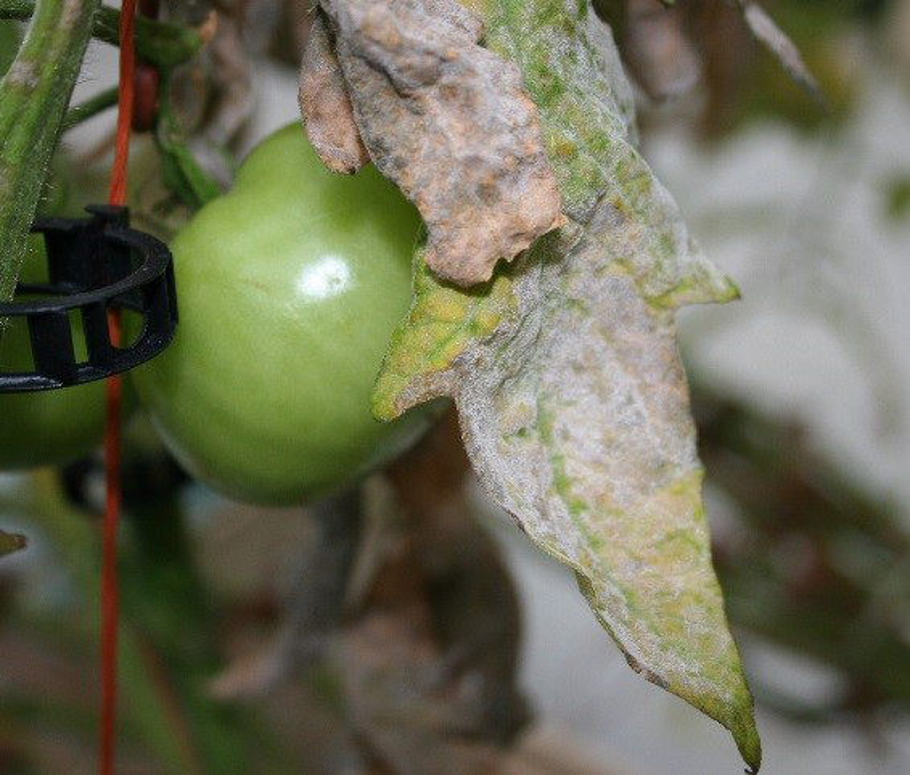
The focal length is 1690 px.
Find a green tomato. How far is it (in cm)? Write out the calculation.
Location: (285, 328)
Endpoints: (253, 502), (301, 129)
Apparent size = √((301 - 253)² + (502 - 129)²) = 376 px
Physical size ≈ 5.5 cm
Depth = focal length × physical size / apparent size = 1690 × 5.5 / 376 = 24.7 cm
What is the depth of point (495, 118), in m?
0.214
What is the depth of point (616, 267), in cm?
23.8
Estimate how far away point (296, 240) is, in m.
0.245
